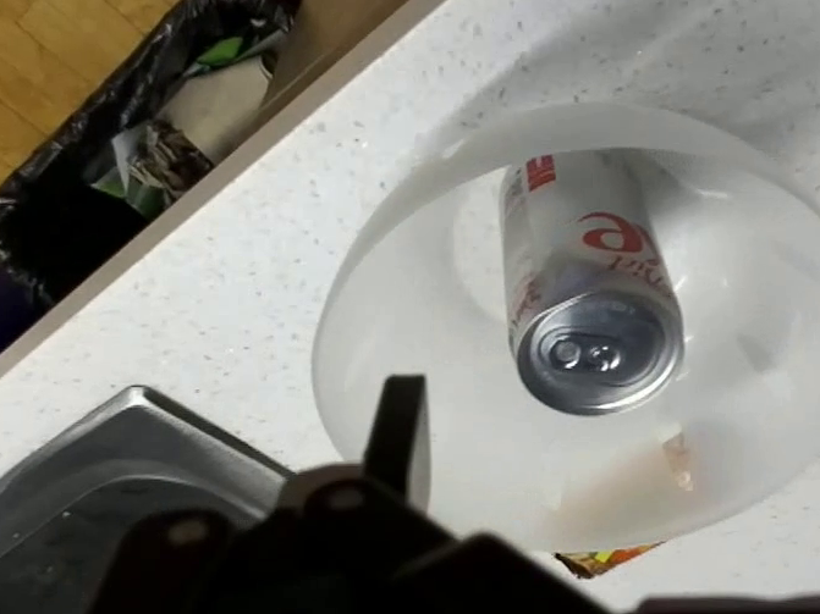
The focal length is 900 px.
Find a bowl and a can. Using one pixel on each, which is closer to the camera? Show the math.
Bowl: pixel (792, 304), depth ≈ 35.6 cm
Can: pixel (592, 255), depth ≈ 28.0 cm
Depths: 28.0 < 35.6
Closer: can
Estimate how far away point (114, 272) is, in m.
0.40
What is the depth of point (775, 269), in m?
0.37
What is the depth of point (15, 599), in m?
0.73
